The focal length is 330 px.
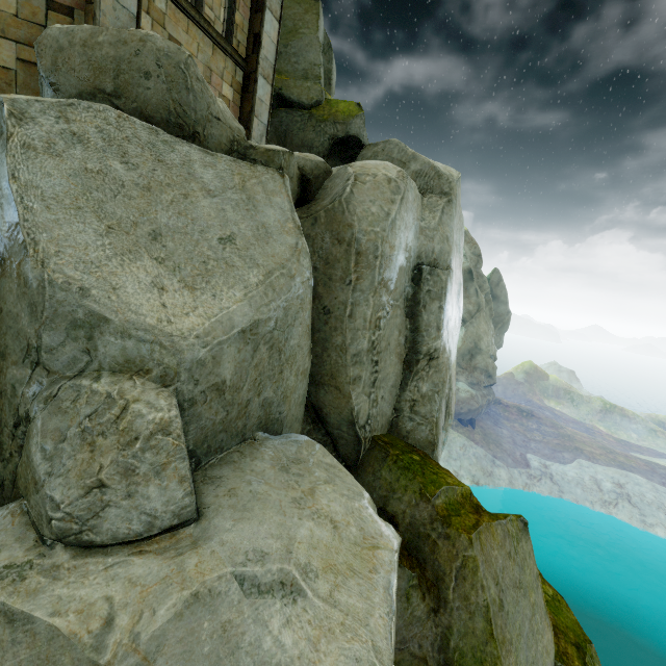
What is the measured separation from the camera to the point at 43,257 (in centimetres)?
321

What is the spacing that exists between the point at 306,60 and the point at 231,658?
54.4ft

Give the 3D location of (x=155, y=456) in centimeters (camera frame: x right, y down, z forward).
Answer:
(-165, 114, 309)

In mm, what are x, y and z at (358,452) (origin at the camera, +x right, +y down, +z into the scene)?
(592, 2765, 7727)

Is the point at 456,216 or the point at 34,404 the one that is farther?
the point at 456,216

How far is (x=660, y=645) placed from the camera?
26.9 metres

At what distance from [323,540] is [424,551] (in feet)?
13.1

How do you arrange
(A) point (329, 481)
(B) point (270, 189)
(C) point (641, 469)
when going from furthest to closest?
(C) point (641, 469) > (B) point (270, 189) > (A) point (329, 481)

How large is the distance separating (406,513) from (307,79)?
48.8 feet

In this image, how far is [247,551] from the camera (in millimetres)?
3064

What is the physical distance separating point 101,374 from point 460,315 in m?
11.9

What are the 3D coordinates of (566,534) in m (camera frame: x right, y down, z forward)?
(24.64, 21.24, 35.12)

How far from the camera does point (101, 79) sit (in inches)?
191

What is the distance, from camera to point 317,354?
7496mm

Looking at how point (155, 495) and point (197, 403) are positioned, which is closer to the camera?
point (155, 495)

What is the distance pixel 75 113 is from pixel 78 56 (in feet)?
6.12

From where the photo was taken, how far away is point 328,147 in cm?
1260

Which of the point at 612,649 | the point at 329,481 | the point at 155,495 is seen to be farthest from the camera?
the point at 612,649

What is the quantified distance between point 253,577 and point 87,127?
204 inches

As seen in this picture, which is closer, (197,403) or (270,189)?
(197,403)

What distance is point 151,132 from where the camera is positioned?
4.50 metres

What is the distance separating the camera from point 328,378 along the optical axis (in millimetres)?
7559

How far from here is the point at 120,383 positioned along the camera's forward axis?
3.33 m
